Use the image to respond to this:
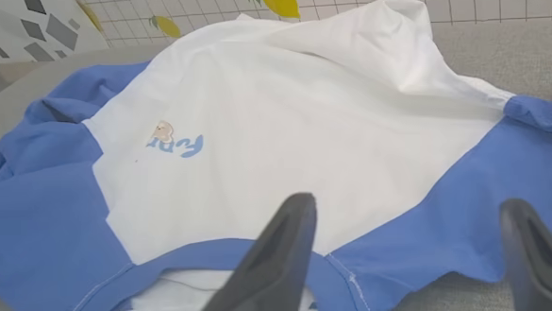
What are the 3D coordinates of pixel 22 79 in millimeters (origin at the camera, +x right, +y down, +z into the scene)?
(-310, -94, 671)

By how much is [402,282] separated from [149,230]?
174mm

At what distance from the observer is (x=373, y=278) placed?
0.206 meters

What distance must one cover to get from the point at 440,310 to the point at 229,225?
0.136 metres

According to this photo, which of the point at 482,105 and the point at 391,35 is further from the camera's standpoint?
the point at 391,35

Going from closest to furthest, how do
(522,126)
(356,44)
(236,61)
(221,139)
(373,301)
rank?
(373,301), (522,126), (356,44), (221,139), (236,61)

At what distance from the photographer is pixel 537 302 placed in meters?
0.075

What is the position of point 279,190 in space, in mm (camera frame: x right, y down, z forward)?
(4, 22, 298)

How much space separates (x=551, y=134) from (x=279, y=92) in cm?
20.8

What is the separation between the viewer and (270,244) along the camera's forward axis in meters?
0.095

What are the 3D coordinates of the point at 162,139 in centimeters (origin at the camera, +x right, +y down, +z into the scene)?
(-8.4, -1.2, 39.2)

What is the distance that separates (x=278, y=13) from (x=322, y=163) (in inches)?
33.21

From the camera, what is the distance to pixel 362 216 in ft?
0.844

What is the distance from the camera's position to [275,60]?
1.316 feet

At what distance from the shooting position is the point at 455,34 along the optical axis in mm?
394

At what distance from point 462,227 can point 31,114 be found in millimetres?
346

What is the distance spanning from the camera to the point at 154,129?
0.405m

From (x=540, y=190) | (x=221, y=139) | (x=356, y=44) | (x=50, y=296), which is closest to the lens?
(x=540, y=190)

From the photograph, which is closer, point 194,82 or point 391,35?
point 391,35

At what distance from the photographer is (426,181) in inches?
10.14

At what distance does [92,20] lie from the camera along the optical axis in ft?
4.481

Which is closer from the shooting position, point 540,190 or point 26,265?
point 540,190

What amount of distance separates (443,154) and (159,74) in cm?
27.8
